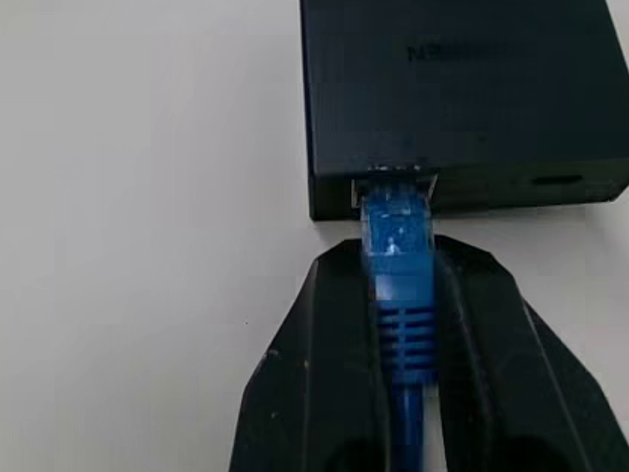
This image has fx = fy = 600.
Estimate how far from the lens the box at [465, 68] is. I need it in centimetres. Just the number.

9

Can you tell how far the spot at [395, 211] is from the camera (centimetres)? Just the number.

9

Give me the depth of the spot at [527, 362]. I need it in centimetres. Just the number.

6

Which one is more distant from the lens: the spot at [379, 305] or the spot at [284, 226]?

spot at [284, 226]

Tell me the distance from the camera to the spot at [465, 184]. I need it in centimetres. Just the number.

9

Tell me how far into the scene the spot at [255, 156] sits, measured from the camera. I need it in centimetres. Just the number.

11

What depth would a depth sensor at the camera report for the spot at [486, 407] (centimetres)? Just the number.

6

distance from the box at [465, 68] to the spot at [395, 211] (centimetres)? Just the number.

3

